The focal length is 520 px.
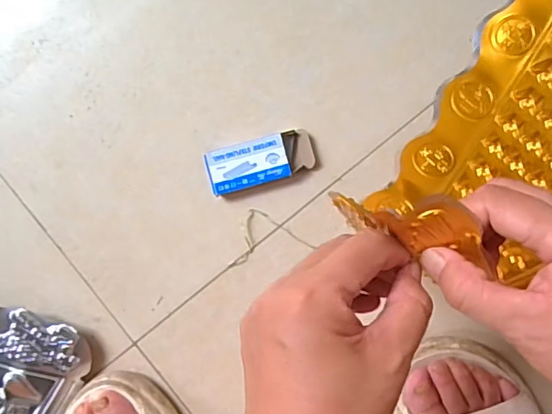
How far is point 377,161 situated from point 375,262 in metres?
0.238

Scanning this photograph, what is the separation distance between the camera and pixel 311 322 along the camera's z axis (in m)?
0.228

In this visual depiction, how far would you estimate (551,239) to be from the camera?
23.3cm

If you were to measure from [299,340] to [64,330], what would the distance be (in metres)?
0.300

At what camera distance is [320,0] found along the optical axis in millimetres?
468

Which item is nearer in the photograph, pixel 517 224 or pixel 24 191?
pixel 517 224

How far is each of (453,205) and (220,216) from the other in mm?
257

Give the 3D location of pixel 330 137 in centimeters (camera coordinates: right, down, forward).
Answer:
(4.9, -6.2, 46.7)

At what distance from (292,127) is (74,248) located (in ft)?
0.742

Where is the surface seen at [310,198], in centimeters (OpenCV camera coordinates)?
(3.1, -0.8, 46.6)

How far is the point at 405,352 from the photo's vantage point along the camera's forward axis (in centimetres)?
23.8

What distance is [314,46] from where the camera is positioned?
0.470 metres

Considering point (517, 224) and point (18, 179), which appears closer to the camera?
point (517, 224)

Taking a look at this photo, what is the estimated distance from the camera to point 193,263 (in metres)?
0.469

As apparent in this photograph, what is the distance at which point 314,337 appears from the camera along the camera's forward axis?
228 millimetres

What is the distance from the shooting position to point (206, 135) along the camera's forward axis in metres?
0.470

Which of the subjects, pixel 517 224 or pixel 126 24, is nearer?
pixel 517 224

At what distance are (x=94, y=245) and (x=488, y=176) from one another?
1.125 feet

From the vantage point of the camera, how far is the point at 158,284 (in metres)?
0.470

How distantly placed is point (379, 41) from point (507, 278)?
0.266 meters

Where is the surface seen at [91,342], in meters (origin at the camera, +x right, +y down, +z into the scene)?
(-0.166, 0.122, 0.466)
